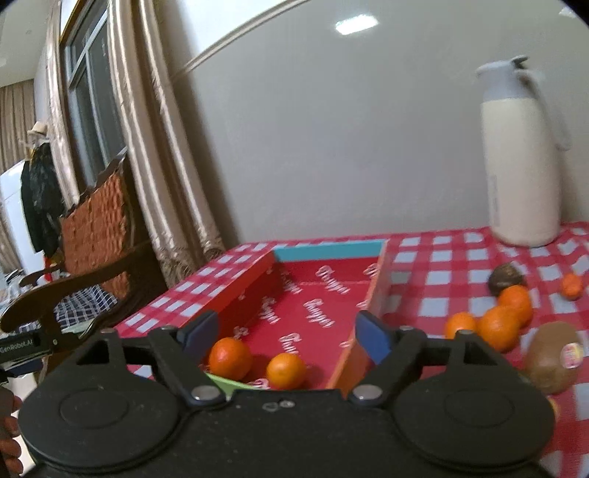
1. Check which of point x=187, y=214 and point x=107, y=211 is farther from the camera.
Point x=107, y=211.
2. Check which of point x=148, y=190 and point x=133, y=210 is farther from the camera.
Point x=133, y=210.
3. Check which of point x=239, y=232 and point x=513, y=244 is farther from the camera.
Point x=239, y=232.
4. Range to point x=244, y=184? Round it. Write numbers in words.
Sixty-seven centimetres.
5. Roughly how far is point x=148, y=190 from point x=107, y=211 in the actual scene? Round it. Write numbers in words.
Thirty-five centimetres.
